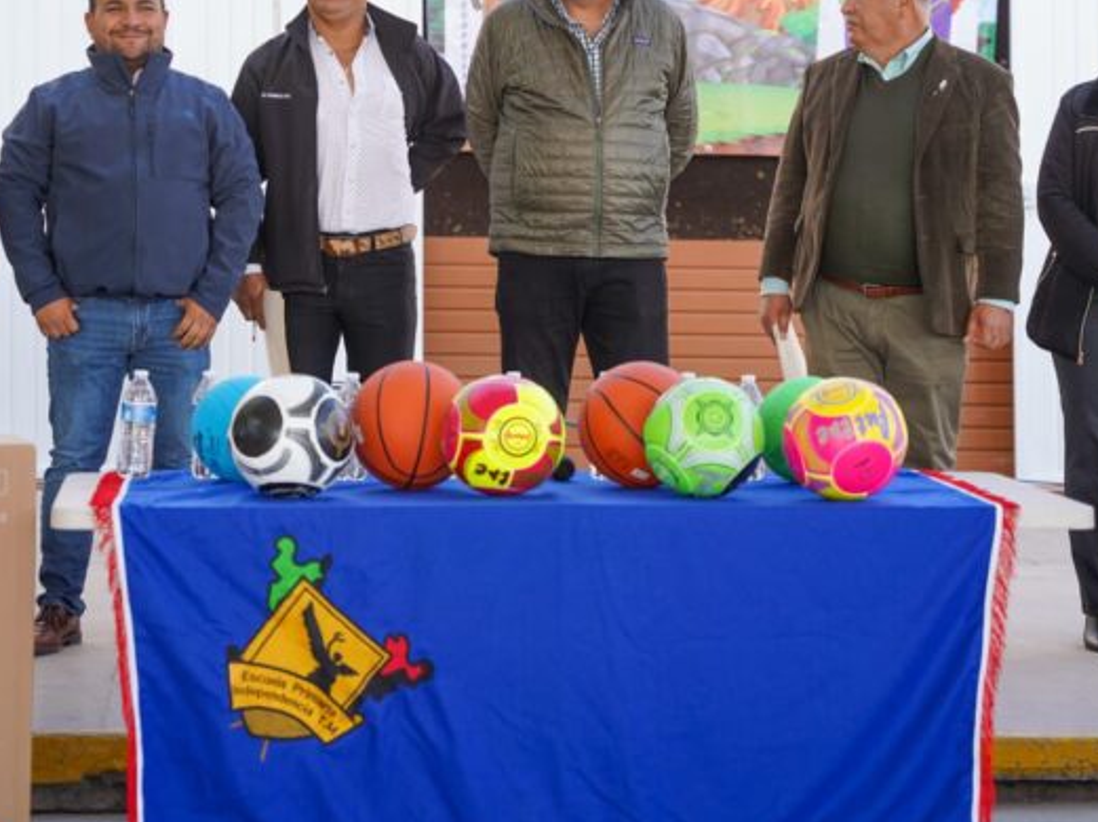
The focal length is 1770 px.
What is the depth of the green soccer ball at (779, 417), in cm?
364.5
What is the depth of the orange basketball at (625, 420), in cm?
361.9
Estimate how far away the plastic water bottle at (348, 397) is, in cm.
374.4
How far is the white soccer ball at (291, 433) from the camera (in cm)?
341.8
